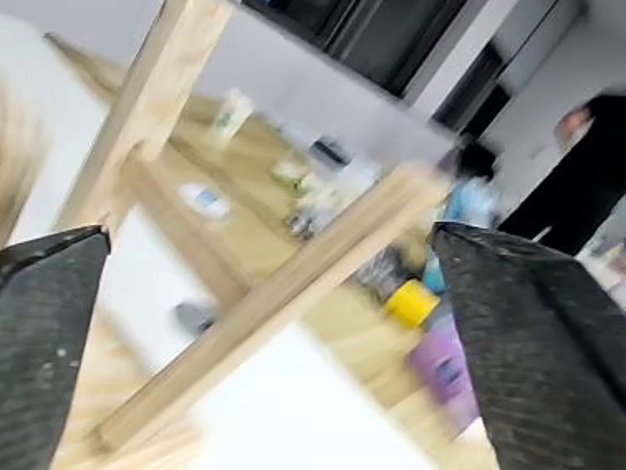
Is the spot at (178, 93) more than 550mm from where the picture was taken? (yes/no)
no
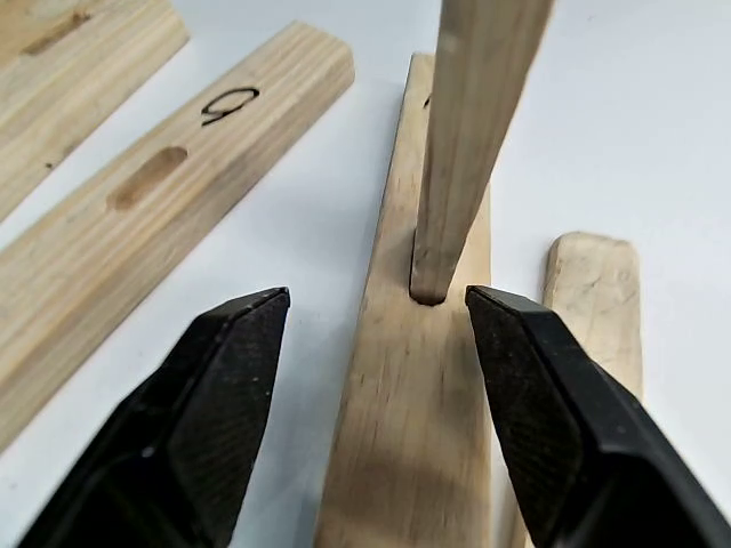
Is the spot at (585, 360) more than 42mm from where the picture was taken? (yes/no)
yes
